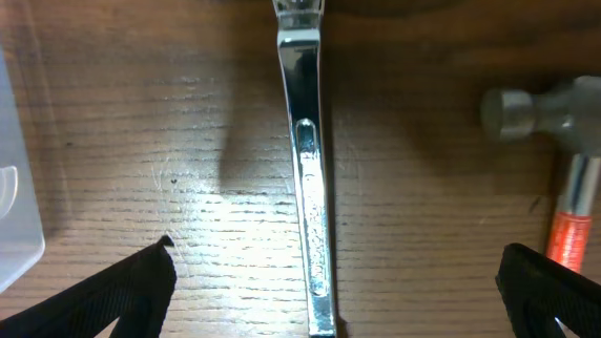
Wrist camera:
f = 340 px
Input: Would it be wrong to say the hammer at (582, 112) is in the left half of the picture? Format: JSON
Output: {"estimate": "yes"}
Input: If a tape measure were stretched from the hammer at (582, 112) to the silver wrench at (299, 5), which way would it unroll in the image, right or left? Format: JSON
Output: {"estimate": "left"}
Input: For a loop over y counting up from 0 in top-left-origin pixel coordinates, which is reached first, the hammer at (582, 112) or the silver wrench at (299, 5)? Format: JSON
Output: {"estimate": "the silver wrench"}
